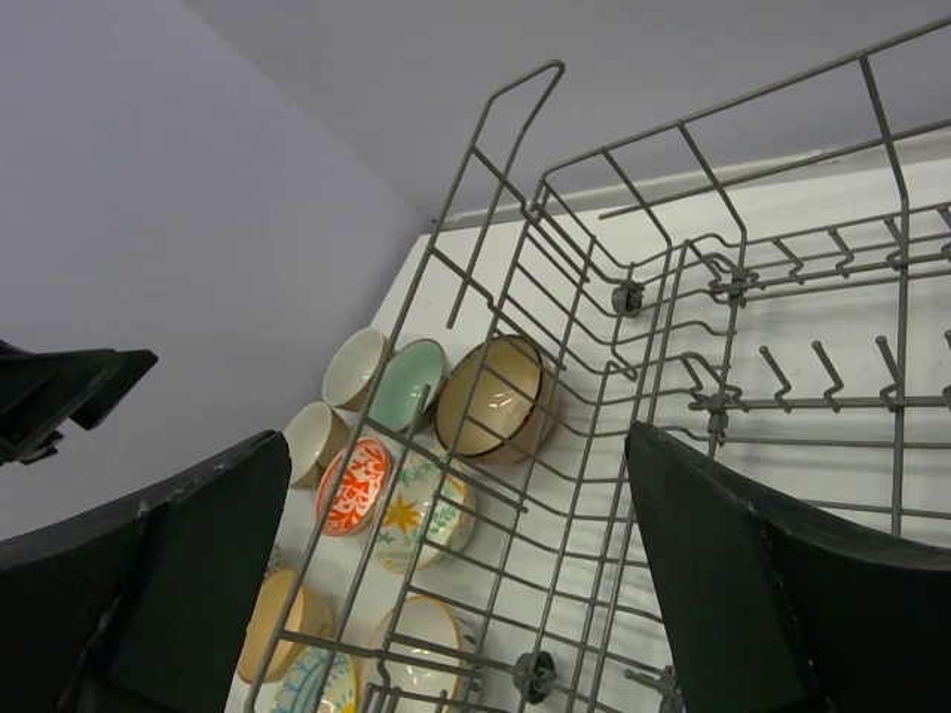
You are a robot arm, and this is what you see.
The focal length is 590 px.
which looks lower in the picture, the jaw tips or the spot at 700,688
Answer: the spot at 700,688
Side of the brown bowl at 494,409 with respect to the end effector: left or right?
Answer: right
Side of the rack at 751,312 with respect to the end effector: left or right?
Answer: right
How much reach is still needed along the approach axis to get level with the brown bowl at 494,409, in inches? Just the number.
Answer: 10.1
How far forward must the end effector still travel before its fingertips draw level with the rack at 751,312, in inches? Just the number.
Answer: 9.6
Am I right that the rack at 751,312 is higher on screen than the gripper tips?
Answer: yes
